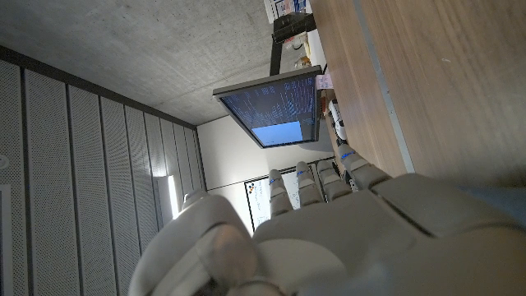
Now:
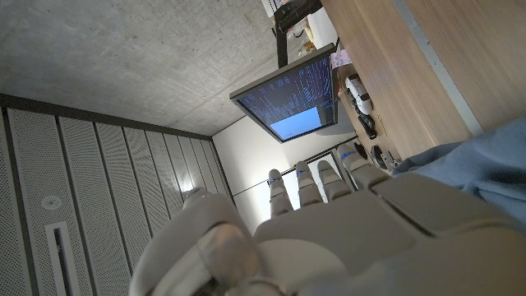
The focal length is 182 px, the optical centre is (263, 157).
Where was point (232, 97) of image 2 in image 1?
[215, 93]
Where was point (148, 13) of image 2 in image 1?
out of view
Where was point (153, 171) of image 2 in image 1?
[125, 150]
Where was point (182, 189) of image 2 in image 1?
[154, 174]
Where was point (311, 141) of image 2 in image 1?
[293, 152]
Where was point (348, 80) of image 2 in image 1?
[331, 103]
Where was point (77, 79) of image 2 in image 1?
[54, 34]
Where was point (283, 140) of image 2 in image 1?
[264, 146]
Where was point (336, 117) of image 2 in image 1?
[317, 135]
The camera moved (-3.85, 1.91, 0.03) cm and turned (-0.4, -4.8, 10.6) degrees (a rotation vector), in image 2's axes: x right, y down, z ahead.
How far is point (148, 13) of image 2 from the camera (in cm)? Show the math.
Match in image 1: out of view, so can't triangulate
Estimated depth ≈ 92.3 cm
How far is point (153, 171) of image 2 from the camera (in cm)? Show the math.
Match in image 1: (125, 150)
Lens distortion: small
With the camera's turn undone = (125, 150) rotated by (0.4, 4.8, -10.6) degrees = (148, 172)
Disparity in x = 148 - 153 = -5 px, too small to triangulate
Estimated depth ≈ 164.1 cm
